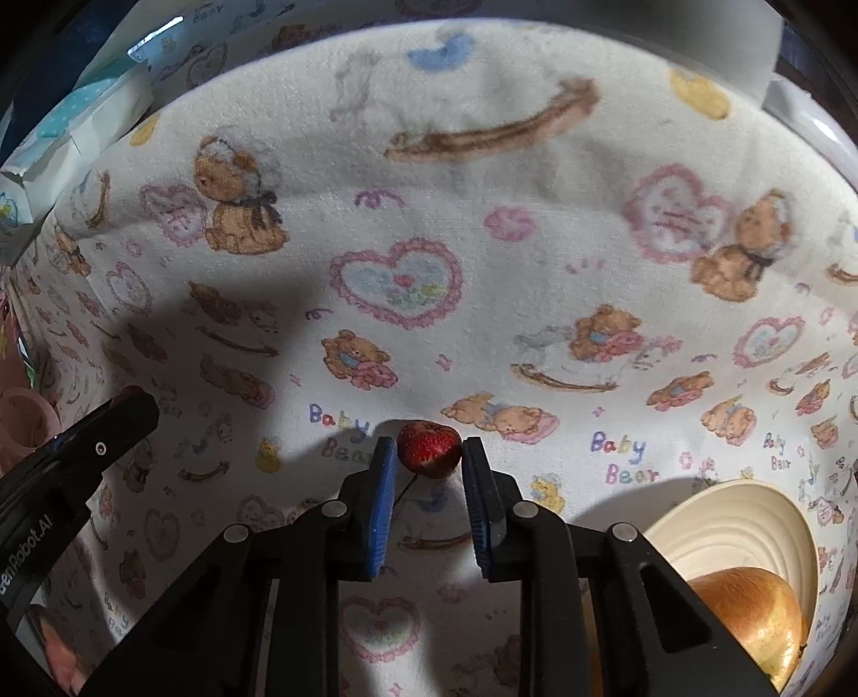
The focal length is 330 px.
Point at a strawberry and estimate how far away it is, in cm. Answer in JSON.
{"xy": [429, 449], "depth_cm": 11.8}
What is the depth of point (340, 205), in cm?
6.6
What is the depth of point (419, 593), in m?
0.109
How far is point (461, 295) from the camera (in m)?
0.084
